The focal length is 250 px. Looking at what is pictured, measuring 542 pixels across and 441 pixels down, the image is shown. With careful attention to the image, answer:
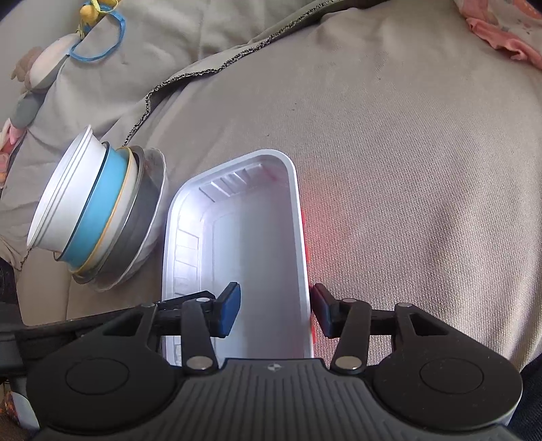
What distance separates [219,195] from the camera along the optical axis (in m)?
0.193

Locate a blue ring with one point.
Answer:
(98, 44)

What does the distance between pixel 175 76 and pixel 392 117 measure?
0.397 meters

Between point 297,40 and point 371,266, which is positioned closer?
point 371,266

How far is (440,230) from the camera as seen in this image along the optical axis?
13.8 cm

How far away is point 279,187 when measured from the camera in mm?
181

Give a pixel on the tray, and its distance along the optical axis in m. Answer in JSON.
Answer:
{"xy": [257, 237], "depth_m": 0.176}

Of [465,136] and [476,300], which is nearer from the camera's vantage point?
[476,300]

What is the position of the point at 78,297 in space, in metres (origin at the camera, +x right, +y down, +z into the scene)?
(-0.340, 0.117, 0.327)

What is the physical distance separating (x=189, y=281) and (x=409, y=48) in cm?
33.1

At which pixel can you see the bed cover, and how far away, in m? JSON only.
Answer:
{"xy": [407, 170], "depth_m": 0.162}

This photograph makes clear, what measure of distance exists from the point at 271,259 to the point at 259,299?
2.7cm

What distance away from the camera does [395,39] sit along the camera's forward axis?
0.220 metres

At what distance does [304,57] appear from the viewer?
27.9 cm

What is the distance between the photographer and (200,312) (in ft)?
0.276

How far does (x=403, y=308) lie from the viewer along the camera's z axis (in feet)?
0.271

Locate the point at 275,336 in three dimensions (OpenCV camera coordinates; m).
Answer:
(0.000, 0.065, 0.145)

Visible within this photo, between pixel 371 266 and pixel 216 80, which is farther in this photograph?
pixel 216 80

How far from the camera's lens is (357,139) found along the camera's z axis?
190 millimetres

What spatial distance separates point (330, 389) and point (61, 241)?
0.238 meters
